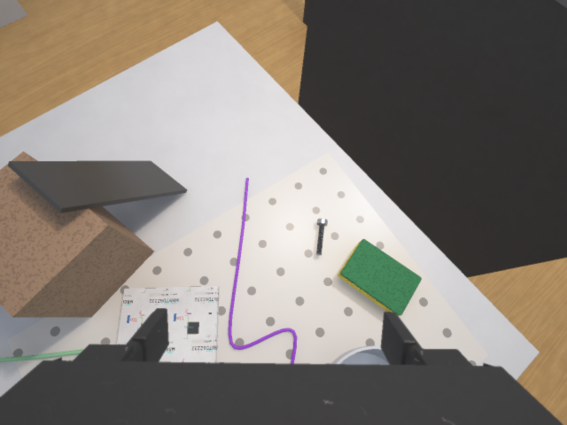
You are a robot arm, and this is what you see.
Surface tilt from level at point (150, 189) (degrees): 55
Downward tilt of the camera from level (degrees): 71
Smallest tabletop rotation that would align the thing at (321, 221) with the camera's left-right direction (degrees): 82
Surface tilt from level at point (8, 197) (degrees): 0
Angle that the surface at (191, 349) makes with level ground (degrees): 0
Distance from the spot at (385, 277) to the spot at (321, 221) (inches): 4
